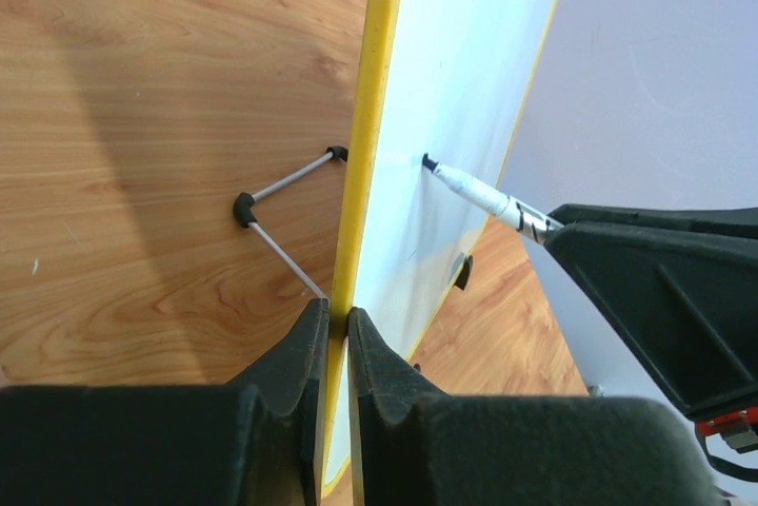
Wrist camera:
Query: In the left-right direction, how far is the marker from the fingers? Report lengths in centimetres.
Result: right by 6.9
Query: Q: lateral offset of the whiteboard at [467, 42] from the end effector's fingertips. Report lengths in centimetres.
Result: right by 4.5
Query: How far away along the pointing direction is the whiteboard at [467, 42] from the gripper fingertips? Report lengths in centimetres. Just the number.
Result: 8.4
Query: Tell me how much farther the gripper must advance to line up with the marker. Report lengths in centimetres. Just the number.
Result: 3.3
